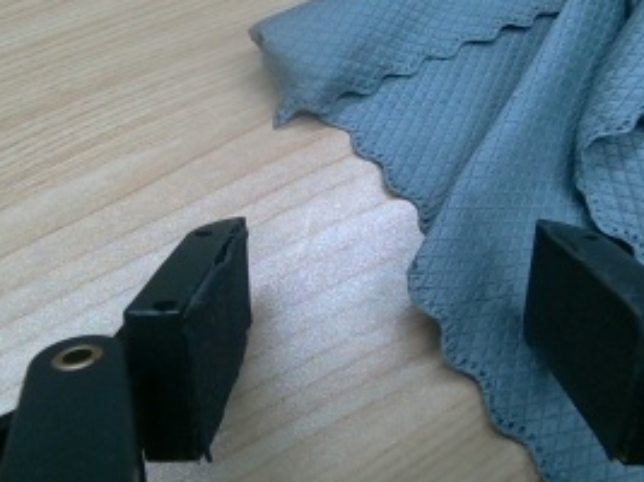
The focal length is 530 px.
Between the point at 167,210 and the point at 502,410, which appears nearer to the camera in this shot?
the point at 502,410

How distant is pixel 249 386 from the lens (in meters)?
0.102

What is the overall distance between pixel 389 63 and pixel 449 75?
0.051ft

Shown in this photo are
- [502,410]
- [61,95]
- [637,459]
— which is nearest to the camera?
[637,459]

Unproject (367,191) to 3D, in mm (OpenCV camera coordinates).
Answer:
(11, -12, 122)

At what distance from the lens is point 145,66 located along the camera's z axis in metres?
0.146

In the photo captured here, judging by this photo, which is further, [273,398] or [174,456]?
[273,398]

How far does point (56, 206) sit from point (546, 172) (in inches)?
4.30

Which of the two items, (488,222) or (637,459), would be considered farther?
(488,222)

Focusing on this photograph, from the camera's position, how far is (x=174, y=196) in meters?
0.124

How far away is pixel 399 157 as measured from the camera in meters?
0.115

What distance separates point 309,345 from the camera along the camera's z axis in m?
0.105

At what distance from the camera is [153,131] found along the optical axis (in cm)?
13.4

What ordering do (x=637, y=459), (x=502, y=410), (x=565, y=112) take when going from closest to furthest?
1. (x=637, y=459)
2. (x=502, y=410)
3. (x=565, y=112)

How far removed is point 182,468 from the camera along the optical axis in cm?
9.5

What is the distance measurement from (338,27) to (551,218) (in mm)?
65

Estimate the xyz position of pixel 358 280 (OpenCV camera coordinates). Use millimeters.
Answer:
(8, 8, 112)

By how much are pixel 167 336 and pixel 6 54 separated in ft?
0.417

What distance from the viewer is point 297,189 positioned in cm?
12.4

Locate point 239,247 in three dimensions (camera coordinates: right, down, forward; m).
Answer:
(-0.014, 0.001, 0.088)

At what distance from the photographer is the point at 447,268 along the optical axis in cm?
9.3

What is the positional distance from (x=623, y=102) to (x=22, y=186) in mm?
136

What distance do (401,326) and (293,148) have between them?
53mm
